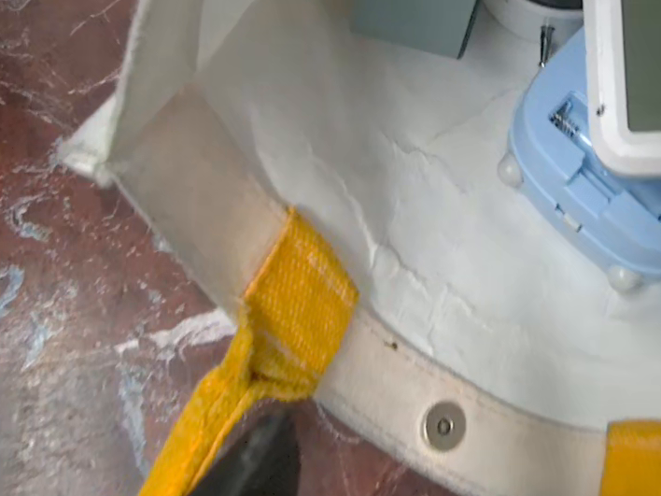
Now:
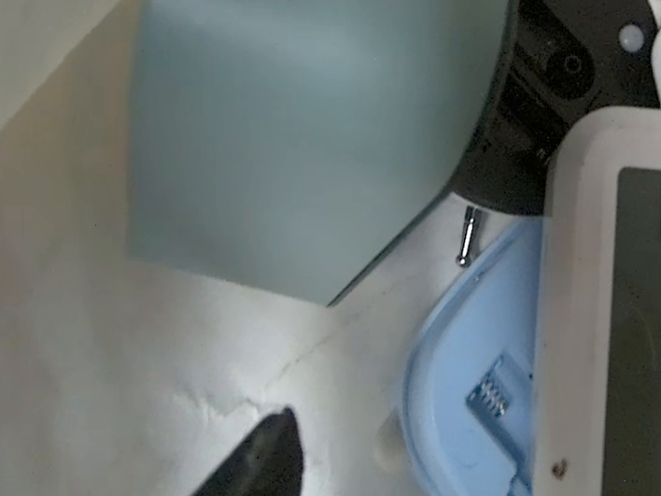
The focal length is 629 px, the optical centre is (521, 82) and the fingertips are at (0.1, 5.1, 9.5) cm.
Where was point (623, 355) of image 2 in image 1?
[633, 48]
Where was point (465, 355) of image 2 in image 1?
[547, 95]
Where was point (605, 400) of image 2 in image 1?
[625, 73]
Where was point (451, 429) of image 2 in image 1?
[542, 133]
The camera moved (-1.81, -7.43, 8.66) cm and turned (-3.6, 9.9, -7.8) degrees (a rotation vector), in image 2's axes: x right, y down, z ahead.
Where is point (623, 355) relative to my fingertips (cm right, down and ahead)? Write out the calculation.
In image 1: (633, 48)
Lens distortion: small
Without the rotation = (633, 48) rotated by (3.6, -9.9, 7.8) degrees = (530, 17)
Disparity in y = 17 - 355 = -338 px
Pixels from centre = 17 - 82 = -65 px
Depth = (focal length · move down - pixels from centre · move ahead) / disparity = (629 · (-7.43) - (-65) · 8.66) / (-338) = (-4673.47 - (-562.9)) / (-338) = -4110.57 / (-338) = 12.2 cm
Right of the camera ≈ 2.0 cm
Down from the camera ≈ 4.9 cm
Offset = (right, down, depth) - fingertips = (2.0, 4.9, 12.2) - (0.1, 5.1, 9.5) = (1.9, -0.2, 2.7) cm
Between the fingers? no
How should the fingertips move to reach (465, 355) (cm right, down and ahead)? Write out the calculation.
In image 1: (547, 95)
Lens distortion: small
Without the rotation = (547, 95) rotated by (3.6, -9.9, 7.8) degrees = (439, 51)
Disparity in y = 51 - 355 = -304 px
Pixels from centre = 51 - 82 = -31 px
Depth = (focal length · move down - pixels from centre · move ahead) / disparity = (629 · (-7.43) - (-31) · 8.66) / (-304) = (-4673.47 - (-268.46)) / (-304) = -4405.01 / (-304) = 14.5 cm
Right of the camera ≈ -1.3 cm
Down from the camera ≈ 5.9 cm
Offset = (right, down, depth) - fingertips = (-1.3, 5.9, 14.5) - (0.1, 5.1, 9.5) = (-1.4, 0.8, 5.0) cm
Between the fingers? no
